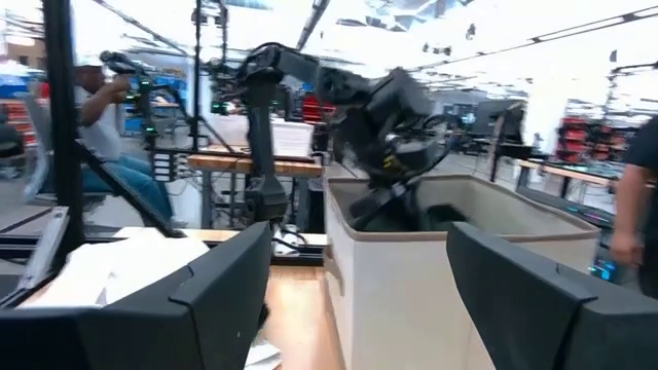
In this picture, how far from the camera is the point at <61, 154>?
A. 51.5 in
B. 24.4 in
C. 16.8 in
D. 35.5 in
B

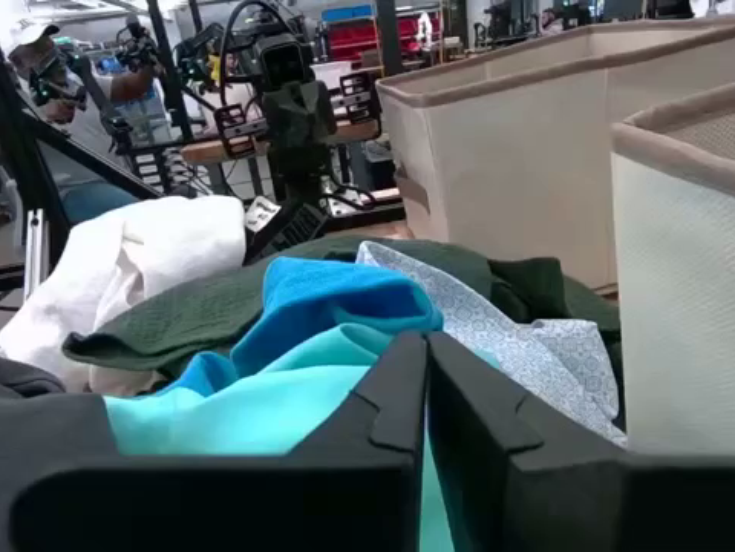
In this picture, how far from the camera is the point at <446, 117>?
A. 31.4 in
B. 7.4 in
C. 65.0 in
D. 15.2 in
D

